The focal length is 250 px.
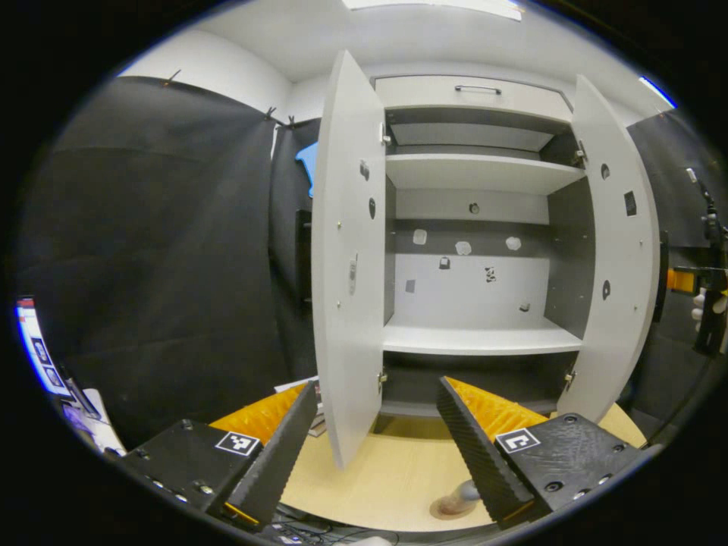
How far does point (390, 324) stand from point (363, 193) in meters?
0.43

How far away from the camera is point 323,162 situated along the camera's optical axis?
0.720ft

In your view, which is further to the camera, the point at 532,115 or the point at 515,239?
the point at 515,239

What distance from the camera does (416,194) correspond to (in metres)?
0.68

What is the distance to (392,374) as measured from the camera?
0.66 metres

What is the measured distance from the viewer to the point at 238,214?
0.84 meters

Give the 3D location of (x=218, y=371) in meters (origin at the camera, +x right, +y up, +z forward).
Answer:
(-0.593, -0.445, 0.774)

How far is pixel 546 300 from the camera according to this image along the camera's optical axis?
586 mm

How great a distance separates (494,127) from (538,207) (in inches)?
12.25

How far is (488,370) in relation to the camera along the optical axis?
0.62 m

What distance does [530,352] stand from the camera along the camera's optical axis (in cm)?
39.4

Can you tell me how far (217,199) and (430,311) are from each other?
2.886 feet

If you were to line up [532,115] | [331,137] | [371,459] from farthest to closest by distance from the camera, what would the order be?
1. [371,459]
2. [532,115]
3. [331,137]

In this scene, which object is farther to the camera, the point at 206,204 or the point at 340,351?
the point at 206,204

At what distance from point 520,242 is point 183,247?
3.586ft

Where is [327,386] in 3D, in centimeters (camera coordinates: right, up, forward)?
(-4.1, -13.9, 23.5)

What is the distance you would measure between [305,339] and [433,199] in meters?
0.90

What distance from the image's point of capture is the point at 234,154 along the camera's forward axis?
772 millimetres

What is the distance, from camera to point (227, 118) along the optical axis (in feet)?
2.23

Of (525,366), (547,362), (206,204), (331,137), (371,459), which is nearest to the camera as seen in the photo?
(331,137)

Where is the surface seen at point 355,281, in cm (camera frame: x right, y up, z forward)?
(-1.1, -1.3, 31.0)

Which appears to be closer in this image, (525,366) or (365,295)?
(365,295)

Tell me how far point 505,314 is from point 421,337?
0.33 meters
